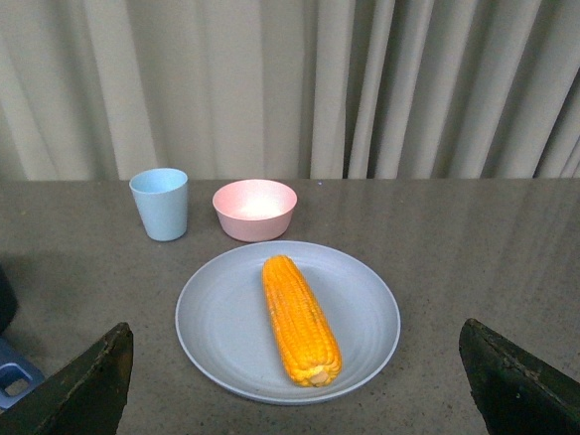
Question: How far away from the fingertips is the corn located at x=307, y=345?
Answer: 24.2 centimetres

